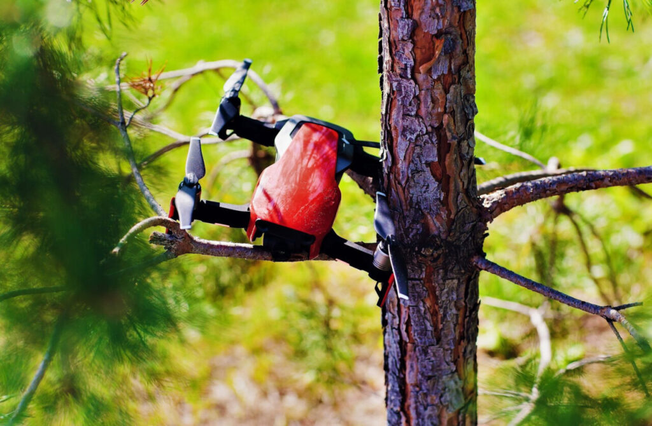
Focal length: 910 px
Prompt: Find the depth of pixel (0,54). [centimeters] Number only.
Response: 73.1

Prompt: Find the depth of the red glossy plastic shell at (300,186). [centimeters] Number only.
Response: 78.2

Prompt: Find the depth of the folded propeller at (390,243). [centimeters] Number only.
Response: 76.1

